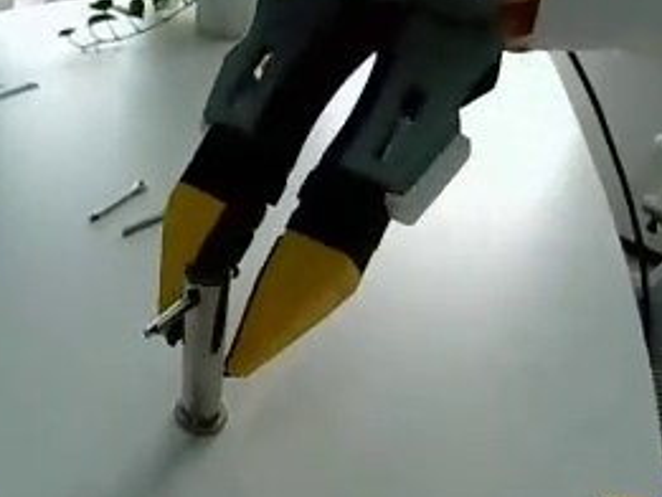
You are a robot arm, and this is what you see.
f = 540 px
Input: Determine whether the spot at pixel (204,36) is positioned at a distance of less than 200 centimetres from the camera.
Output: Yes
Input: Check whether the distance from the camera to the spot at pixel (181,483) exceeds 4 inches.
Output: Yes
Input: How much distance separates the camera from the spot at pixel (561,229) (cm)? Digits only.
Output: 38.5
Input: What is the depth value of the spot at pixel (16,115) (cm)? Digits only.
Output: 40.6
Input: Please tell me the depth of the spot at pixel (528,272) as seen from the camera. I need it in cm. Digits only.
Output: 31.7
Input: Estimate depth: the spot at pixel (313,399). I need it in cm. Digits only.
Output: 19.8
